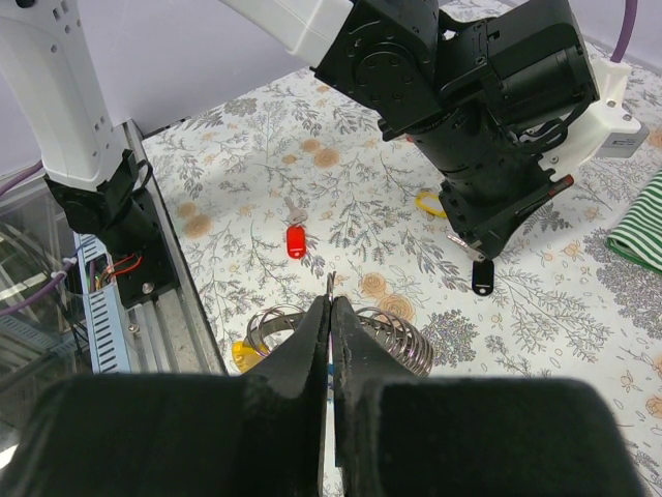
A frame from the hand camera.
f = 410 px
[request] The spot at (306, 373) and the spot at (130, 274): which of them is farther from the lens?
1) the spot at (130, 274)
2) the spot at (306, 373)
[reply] 1)
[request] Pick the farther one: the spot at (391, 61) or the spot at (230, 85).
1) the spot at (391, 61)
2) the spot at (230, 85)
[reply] 2)
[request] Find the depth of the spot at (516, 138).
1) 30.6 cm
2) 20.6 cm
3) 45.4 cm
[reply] 1)
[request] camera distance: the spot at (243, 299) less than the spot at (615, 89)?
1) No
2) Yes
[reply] 1)
